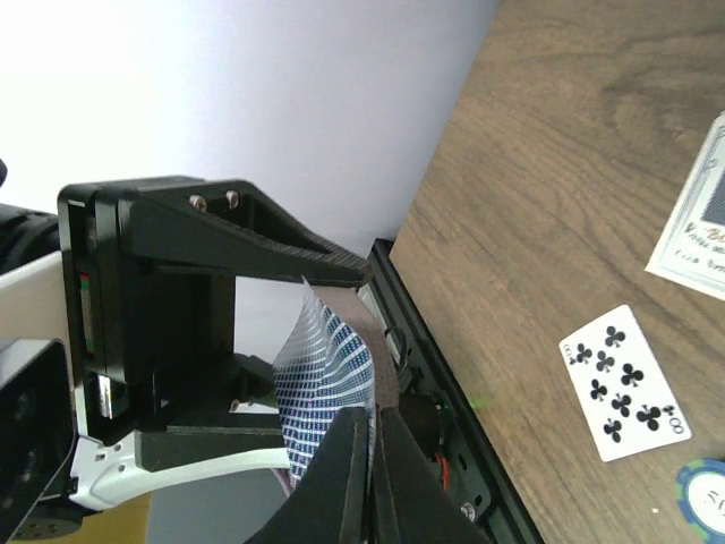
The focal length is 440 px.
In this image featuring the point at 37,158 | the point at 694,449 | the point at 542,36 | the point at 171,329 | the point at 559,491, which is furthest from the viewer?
the point at 37,158

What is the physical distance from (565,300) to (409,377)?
0.214m

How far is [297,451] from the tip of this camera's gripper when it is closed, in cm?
5.8

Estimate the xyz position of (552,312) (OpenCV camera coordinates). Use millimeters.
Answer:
(149, 31, 342)

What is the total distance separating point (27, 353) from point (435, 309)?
1.351 feet

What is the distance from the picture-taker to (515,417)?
0.361m

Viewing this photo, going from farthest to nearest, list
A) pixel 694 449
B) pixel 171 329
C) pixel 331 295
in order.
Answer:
pixel 694 449 > pixel 171 329 > pixel 331 295

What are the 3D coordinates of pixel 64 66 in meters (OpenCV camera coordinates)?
(-0.307, -0.213, 0.452)

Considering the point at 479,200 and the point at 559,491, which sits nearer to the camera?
the point at 559,491

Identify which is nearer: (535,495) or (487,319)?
(535,495)

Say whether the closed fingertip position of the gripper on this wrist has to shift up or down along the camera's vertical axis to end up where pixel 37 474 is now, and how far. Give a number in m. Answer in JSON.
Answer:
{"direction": "down", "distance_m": 0.024}

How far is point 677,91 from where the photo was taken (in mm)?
274

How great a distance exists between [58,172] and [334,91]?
1.110 ft

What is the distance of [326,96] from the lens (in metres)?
0.536

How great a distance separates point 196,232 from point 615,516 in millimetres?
299

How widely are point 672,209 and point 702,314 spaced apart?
6.7 centimetres

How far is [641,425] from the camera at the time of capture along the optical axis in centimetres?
26.4

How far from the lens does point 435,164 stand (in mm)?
540

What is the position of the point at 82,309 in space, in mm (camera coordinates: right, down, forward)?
(-97, 13, 153)

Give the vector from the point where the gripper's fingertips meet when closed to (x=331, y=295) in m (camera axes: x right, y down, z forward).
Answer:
(-0.011, -0.027, 0.043)

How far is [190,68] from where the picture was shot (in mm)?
483

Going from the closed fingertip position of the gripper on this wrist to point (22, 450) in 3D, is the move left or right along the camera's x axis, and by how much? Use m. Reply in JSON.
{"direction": "left", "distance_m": 0.094}

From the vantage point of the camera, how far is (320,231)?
0.644 metres

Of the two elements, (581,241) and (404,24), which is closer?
(581,241)

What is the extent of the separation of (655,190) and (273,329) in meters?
0.580

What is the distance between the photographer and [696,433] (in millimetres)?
238

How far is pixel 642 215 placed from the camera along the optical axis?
0.933ft
